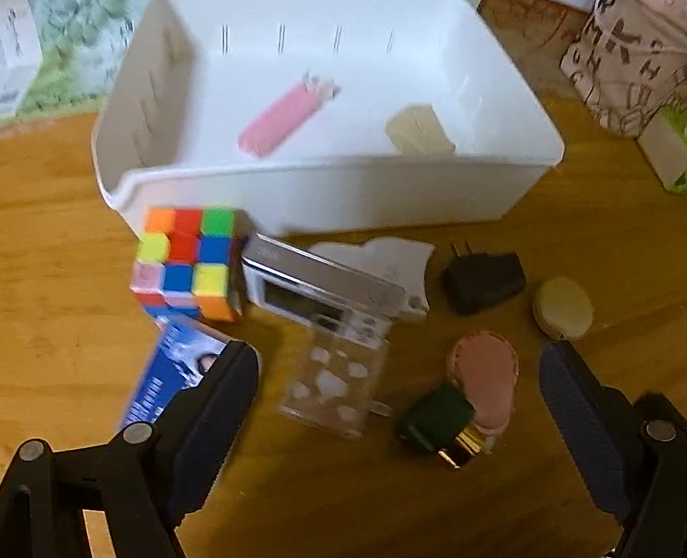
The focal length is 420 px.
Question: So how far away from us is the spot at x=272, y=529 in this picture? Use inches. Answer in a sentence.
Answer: The spot at x=272, y=529 has a depth from the camera of 8.1 inches.

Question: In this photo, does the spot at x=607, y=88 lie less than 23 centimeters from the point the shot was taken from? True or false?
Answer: False.

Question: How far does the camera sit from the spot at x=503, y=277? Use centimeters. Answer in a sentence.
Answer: Along the camera's viewing axis, the spot at x=503, y=277 is 27.6 centimeters out.

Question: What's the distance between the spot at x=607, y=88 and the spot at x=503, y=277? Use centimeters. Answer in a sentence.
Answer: The spot at x=503, y=277 lies at a distance from the spot at x=607, y=88 of about 33.1 centimeters.

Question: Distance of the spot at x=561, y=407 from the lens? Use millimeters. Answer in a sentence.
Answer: The spot at x=561, y=407 lies at roughly 91 millimeters from the camera.

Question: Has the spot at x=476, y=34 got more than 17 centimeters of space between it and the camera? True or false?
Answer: True.

